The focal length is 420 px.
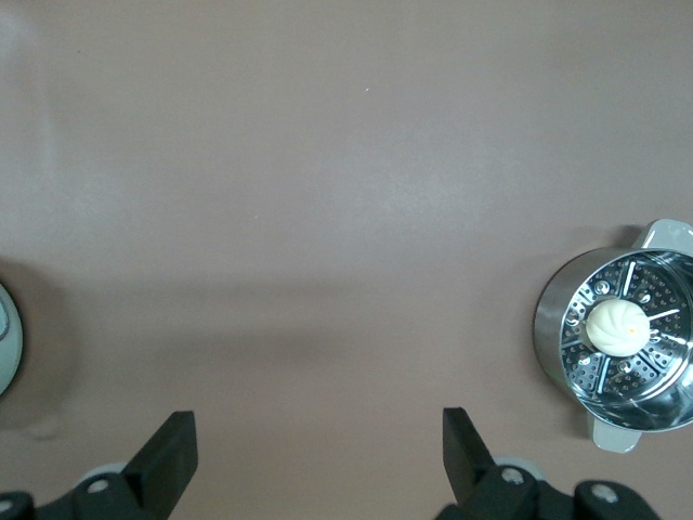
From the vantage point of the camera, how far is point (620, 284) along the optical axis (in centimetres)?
60.1

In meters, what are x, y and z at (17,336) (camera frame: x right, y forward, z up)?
(-0.464, 0.581, -0.105)

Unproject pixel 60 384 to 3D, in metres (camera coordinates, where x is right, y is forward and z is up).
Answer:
(-0.436, 0.626, -0.185)

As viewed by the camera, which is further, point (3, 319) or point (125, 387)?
point (125, 387)

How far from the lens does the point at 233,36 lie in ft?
1.902

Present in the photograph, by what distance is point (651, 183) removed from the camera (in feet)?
1.930

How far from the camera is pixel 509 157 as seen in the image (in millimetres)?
588

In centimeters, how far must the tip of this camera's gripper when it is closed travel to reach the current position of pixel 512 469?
7.8

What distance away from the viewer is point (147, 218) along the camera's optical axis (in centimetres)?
60.3

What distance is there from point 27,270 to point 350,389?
0.507 m

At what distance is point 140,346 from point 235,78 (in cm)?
41.3

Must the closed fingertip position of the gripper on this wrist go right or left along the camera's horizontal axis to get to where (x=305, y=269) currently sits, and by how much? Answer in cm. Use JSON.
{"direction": "left", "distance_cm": 5.2}

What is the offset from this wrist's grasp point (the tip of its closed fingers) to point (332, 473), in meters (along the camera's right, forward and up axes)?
(-0.014, 0.468, -0.262)

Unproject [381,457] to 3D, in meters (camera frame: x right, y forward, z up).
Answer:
(0.049, 0.629, -0.295)

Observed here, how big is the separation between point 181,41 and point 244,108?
127 mm

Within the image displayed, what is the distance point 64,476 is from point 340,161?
25.07 inches

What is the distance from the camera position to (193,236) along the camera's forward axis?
0.605 m

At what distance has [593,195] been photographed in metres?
0.591

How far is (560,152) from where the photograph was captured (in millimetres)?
587

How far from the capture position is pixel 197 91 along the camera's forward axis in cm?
58.7

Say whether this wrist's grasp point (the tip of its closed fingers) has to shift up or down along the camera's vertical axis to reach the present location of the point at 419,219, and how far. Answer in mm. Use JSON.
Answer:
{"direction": "up", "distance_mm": 120}

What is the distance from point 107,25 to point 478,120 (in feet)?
1.756

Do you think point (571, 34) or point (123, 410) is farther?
point (123, 410)

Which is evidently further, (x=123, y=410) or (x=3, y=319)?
(x=123, y=410)

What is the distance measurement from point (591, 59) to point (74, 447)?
0.947 meters
